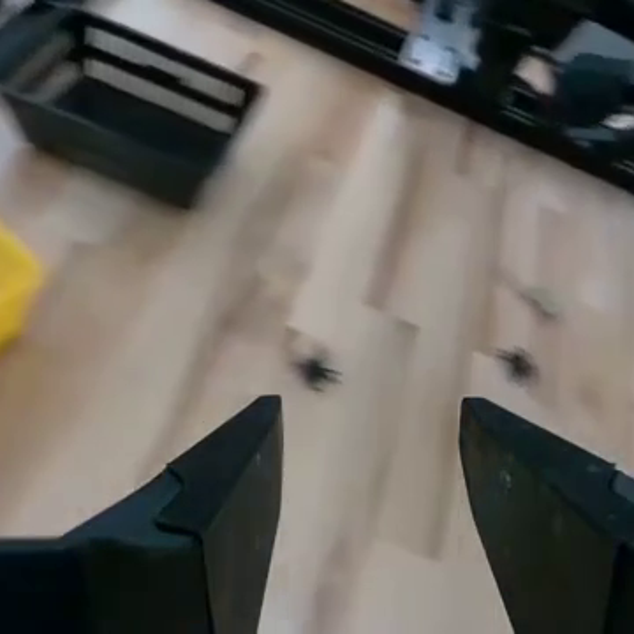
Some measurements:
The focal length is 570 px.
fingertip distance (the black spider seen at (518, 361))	340 mm
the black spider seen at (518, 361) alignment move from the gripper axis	right by 134 mm and down by 116 mm
